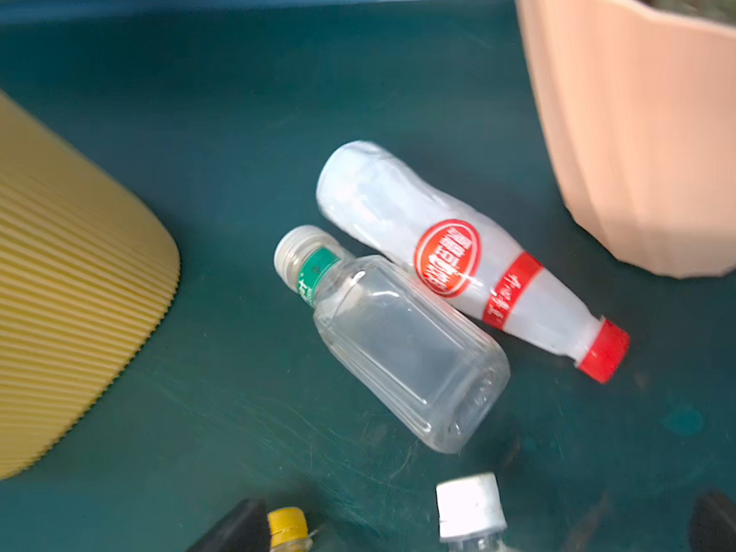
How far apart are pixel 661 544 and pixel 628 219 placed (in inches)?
6.06

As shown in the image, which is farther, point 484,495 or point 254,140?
point 254,140

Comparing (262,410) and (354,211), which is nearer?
(354,211)

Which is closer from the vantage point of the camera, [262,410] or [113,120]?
[262,410]

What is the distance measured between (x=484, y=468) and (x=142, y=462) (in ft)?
0.734

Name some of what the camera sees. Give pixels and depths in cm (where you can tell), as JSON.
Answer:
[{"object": "square clear bottle", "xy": [406, 344]}, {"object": "peach flower pot", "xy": [716, 135], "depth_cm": 11.3}, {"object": "red-labelled white bottle", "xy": [469, 262], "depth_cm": 23.4}]

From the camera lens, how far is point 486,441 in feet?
0.805

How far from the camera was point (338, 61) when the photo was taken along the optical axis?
0.409 meters

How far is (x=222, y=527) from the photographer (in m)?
0.090

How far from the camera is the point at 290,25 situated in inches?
17.76

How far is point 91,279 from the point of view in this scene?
31.2 centimetres

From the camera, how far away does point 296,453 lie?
288 mm

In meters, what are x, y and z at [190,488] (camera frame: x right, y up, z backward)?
(-0.103, -0.123, -0.306)

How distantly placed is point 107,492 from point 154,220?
177 mm

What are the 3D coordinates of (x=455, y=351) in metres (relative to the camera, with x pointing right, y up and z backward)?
(0.044, -0.034, -0.207)

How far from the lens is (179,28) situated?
508 millimetres

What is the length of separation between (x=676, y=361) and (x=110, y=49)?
599 mm

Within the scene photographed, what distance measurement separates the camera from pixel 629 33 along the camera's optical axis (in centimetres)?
10.5
